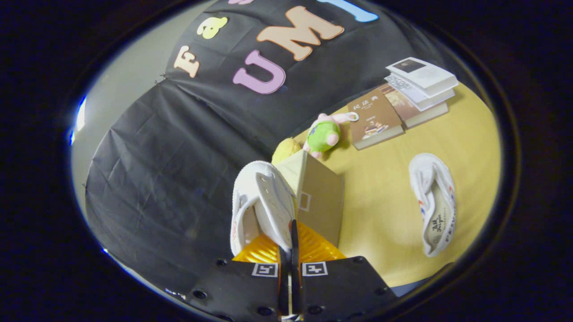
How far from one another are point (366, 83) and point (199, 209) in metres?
1.285

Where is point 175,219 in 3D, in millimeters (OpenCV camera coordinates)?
(-680, 366, 625)

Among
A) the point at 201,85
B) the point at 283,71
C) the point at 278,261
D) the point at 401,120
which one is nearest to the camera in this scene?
the point at 278,261

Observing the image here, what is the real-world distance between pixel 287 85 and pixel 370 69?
19.67 inches

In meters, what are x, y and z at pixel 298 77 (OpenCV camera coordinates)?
(0.052, -0.580, 0.693)

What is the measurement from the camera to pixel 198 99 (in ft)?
2.905

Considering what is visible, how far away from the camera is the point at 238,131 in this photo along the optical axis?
1.078 meters

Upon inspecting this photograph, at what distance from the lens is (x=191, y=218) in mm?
692

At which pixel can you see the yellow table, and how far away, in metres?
(385, 223), 0.240 metres

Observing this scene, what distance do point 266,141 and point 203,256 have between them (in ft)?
3.527

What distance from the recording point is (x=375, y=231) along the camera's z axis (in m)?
0.246

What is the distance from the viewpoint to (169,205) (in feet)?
2.071

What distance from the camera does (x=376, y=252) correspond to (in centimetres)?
21.1

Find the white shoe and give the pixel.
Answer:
[260, 203]

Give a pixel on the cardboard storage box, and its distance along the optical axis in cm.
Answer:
(320, 201), 30.0 cm

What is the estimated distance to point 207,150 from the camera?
2.908ft

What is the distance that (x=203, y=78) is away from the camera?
73.9cm

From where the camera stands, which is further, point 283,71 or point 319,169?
point 283,71

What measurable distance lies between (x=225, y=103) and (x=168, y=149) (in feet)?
1.835

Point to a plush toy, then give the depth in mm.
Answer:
(322, 134), 470 mm
